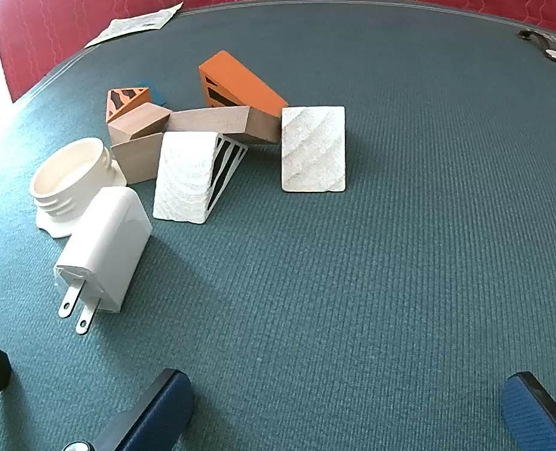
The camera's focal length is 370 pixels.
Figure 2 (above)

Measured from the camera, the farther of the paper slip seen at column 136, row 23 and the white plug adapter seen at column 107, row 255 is the paper slip.
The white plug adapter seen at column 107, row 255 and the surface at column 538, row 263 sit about 17.0 centimeters from each other.
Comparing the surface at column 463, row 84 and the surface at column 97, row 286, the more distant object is the surface at column 463, row 84.
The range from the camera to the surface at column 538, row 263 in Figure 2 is 12.5 centimeters.
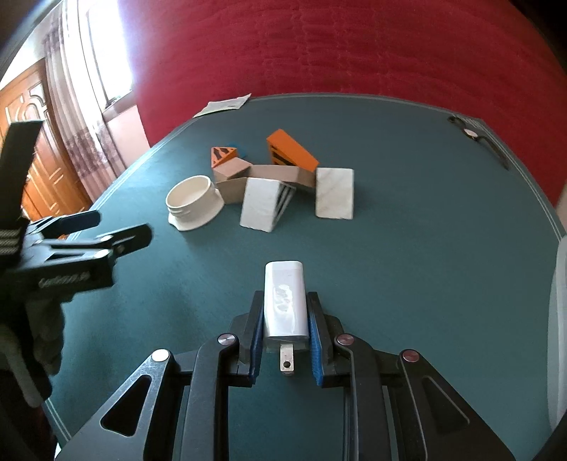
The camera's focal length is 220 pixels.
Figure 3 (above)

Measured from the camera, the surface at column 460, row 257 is 12.7 centimeters away.
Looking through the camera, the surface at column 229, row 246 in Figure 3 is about 17.0 centimeters away.
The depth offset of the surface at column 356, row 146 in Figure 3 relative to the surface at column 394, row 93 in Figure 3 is -15.1 centimeters.
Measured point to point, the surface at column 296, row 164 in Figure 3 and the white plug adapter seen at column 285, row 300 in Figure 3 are 15.2 centimeters apart.
